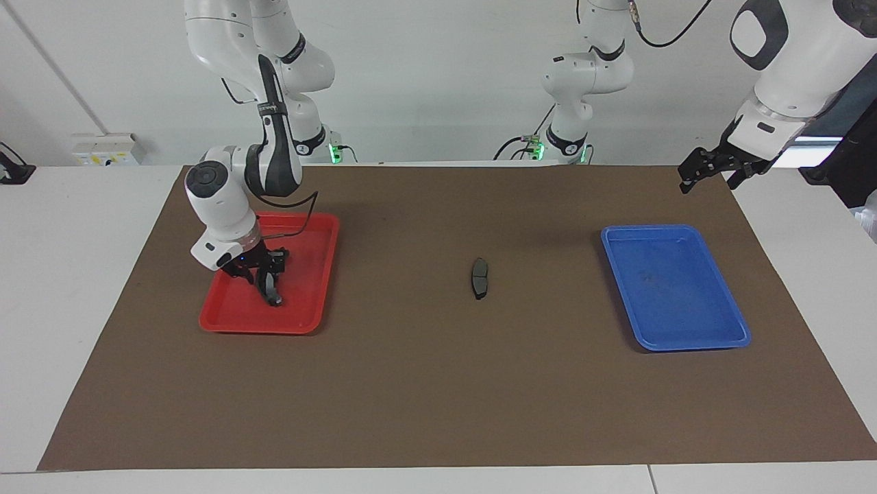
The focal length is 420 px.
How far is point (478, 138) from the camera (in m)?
1.96
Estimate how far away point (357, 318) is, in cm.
95.5
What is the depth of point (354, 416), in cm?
83.2
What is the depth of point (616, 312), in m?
0.97
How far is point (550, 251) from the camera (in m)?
1.07
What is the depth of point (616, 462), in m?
0.79
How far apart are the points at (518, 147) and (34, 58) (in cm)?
180.0
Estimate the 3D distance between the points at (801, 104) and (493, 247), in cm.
65.1
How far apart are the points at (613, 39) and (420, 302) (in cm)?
79.4
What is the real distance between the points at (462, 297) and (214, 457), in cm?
58.4
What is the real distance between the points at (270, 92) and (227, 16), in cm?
13.4
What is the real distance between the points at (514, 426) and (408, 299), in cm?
35.6
